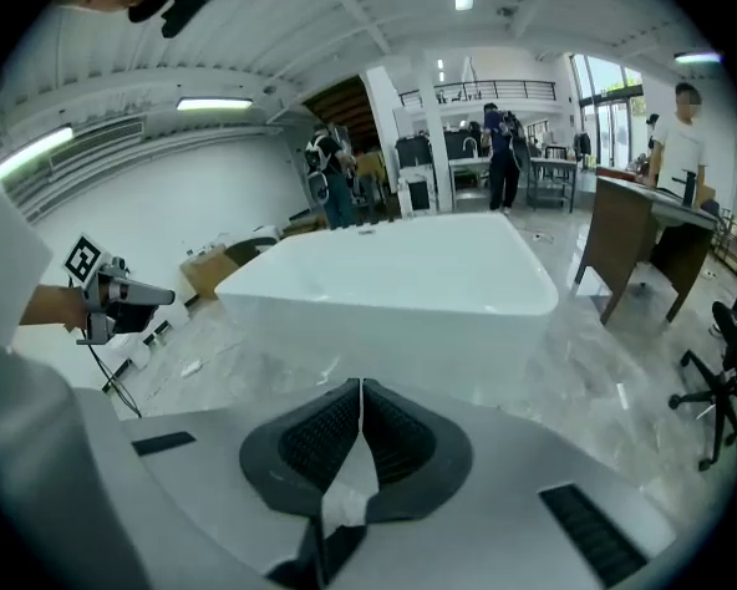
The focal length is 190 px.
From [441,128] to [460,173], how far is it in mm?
812

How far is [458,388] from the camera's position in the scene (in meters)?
0.578

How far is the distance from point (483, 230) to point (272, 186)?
462.0 cm

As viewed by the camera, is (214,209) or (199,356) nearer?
(199,356)

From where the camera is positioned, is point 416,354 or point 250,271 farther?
point 250,271

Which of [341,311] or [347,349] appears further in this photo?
[347,349]

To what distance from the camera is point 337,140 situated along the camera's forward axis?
9.444ft

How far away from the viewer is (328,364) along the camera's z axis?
32.32 inches

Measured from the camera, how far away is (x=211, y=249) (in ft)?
7.325

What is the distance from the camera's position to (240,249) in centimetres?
144.5

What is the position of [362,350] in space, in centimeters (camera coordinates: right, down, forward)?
(-1.8, 18.8, 62.2)

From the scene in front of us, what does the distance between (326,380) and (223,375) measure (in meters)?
0.838

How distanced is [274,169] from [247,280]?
4.167m

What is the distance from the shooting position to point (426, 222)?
930mm

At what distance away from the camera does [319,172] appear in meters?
2.200

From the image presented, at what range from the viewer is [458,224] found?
0.820 meters

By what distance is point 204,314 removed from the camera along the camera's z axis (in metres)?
1.950

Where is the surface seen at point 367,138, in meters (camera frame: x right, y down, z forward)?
(0.015, -3.816, 3.758)

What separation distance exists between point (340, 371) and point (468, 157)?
3.352m

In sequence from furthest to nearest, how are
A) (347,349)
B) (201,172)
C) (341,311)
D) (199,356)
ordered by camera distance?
(201,172) > (199,356) > (347,349) > (341,311)

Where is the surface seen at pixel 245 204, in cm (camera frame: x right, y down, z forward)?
(-250.0, -183.6, 315.9)

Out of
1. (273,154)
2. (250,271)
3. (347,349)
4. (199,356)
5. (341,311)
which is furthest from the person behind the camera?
(273,154)

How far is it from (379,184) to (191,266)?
336.5 centimetres
